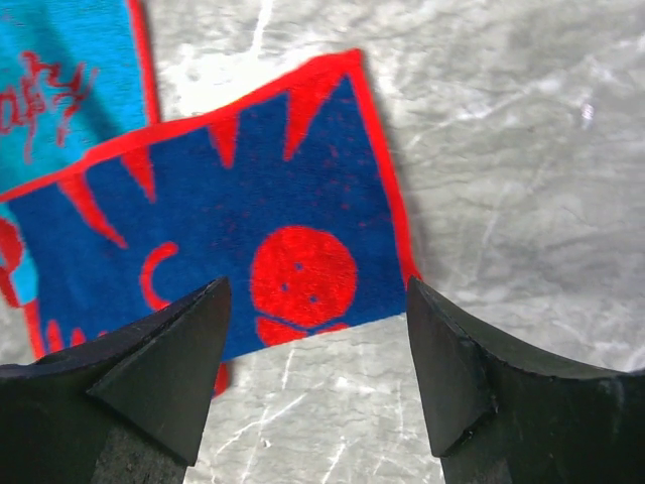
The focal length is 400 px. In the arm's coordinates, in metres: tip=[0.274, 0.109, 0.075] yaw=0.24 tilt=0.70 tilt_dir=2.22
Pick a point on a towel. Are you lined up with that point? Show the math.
Towel: pixel (269, 192)
Spot straight below the gripper: (356, 250)
Gap right in the image ≈ -0.046 m
Gap up in the image ≈ 0.029 m
Image right, in the arm's axes = (cos(yaw), sin(yaw)) = (cos(0.24), sin(0.24)) = (0.971, 0.238)
Image up, in the arm's axes = (-sin(yaw), cos(yaw)) = (-0.238, 0.971)
Move = gap right * image right + gap up * image up = -0.046 * (0.971, 0.238) + 0.029 * (-0.238, 0.971) = (-0.052, 0.017) m
Target = tip + move = (0.274, 0.109) + (-0.052, 0.017) = (0.222, 0.126) m
Length of the move = sqrt((-0.052)^2 + 0.017^2) = 0.055 m
Lined up (within 0.02 m)? 0.055 >= 0.02, so no
